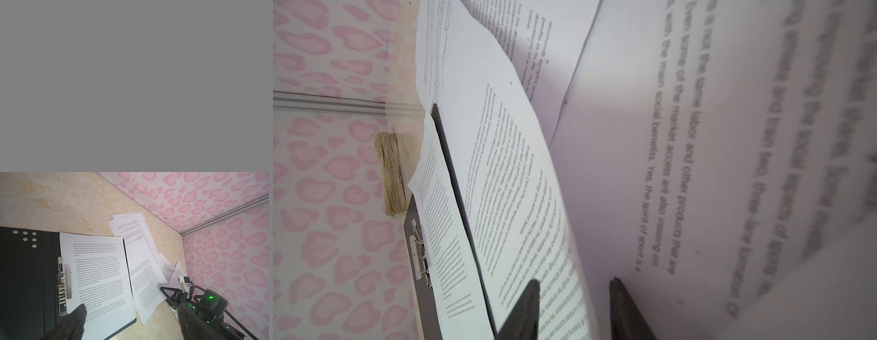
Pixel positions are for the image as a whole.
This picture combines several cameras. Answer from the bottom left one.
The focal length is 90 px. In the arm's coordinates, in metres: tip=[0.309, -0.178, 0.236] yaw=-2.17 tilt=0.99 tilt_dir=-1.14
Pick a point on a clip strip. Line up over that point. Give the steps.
Clip strip: pixel (62, 285)
Spot straight below the gripper: (79, 298)
Offset right in the picture ≈ -0.045 m
Offset up in the picture ≈ 0.030 m
Picture right, in the arm's axes = (cos(yaw), sin(yaw)) = (cos(-2.17), sin(-2.17)) = (-0.564, -0.826)
Picture up, in the arm's axes = (-sin(yaw), cos(yaw)) = (0.826, -0.564)
Move = offset right × picture right + offset up × picture up = -0.045 × (-0.564, -0.826) + 0.030 × (0.826, -0.564) = (0.050, 0.020) m
Goal = tip + move = (0.309, -0.178) + (0.050, 0.020) = (0.359, -0.158) m
Length of the move = √(0.050² + 0.020²) = 0.054 m
Lined up to begin with (within 0.02 m)? 0.054 ≥ 0.02, so no
